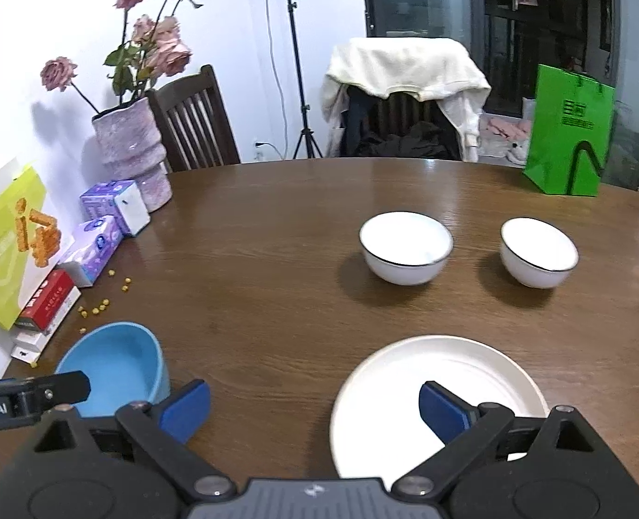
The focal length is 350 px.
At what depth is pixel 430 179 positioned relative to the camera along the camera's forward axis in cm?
67.6

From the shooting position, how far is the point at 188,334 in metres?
0.41

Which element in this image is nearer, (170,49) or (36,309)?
(36,309)

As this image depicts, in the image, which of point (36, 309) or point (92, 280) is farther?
point (92, 280)

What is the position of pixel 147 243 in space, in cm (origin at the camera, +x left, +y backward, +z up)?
(32.0, -59.3, 3.8)

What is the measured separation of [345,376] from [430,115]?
1328mm

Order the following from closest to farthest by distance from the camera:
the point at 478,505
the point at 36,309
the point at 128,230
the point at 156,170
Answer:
the point at 478,505, the point at 36,309, the point at 128,230, the point at 156,170

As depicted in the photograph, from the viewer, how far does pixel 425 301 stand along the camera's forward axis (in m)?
0.42

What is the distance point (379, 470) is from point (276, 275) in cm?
30.0

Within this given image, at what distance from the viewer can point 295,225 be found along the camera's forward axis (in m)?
0.58

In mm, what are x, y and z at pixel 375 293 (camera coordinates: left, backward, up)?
(-72, -438, -43)

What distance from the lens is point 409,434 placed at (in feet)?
0.91

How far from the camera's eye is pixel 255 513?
0.04 metres

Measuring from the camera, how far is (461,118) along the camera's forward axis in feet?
4.24

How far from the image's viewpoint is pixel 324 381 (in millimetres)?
344

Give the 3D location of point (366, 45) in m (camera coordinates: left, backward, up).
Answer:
(-0.187, -1.188, 0.870)

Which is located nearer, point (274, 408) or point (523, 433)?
point (523, 433)

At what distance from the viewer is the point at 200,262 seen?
0.53 meters

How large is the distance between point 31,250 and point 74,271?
3.61 inches

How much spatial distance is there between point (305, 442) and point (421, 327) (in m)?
0.19

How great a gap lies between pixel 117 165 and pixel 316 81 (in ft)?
4.53

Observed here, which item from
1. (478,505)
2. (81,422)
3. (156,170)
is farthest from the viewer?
(156,170)

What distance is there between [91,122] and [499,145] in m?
3.03
